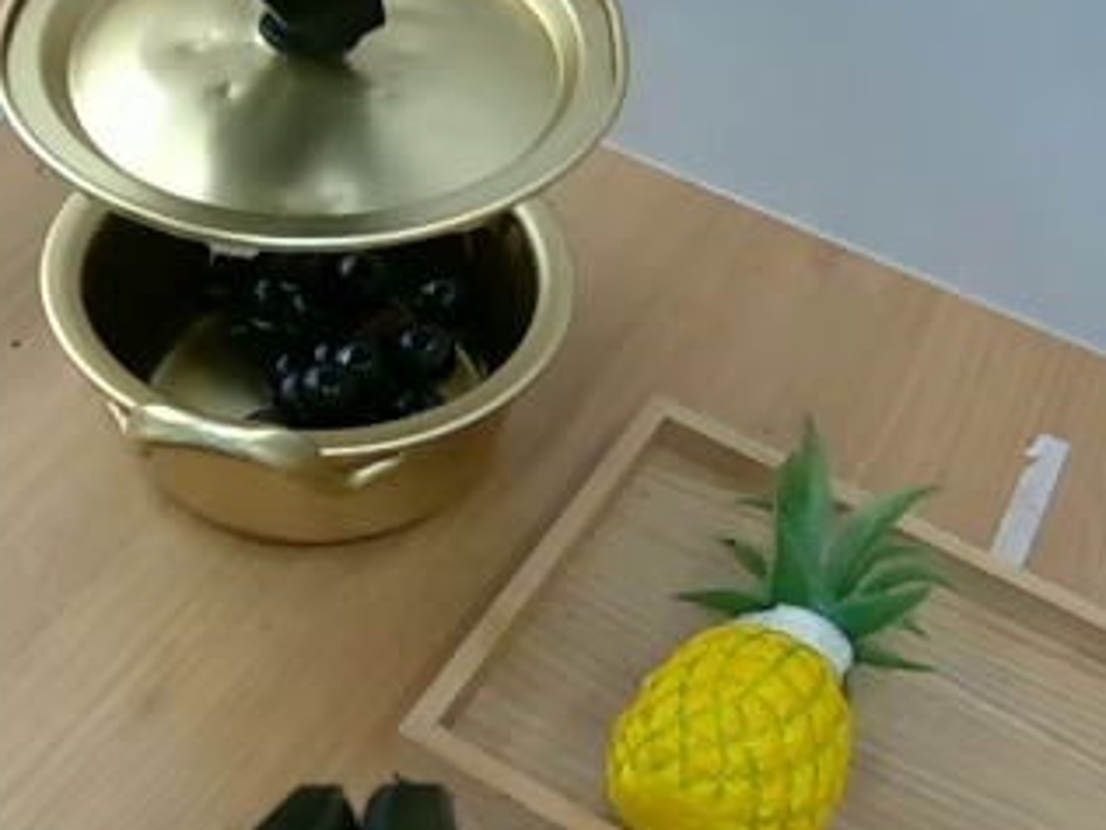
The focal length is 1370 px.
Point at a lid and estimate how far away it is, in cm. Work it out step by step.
Location: (141, 78)
Edges: (11, 119), (616, 23)
Size in the image = √((616 − 11)² + (119 − 23)²) = 613 px
Real size ≈ 16.7 cm
Depth = focal length × real size / size in the image = 1370 × 16.7 / 613 = 37.3 cm
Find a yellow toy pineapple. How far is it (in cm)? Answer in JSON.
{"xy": [733, 751], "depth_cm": 33.4}
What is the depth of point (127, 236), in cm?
45.6
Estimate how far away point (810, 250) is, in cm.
56.7
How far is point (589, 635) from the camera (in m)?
0.421
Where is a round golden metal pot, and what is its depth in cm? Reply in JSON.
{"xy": [127, 285], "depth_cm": 46.0}
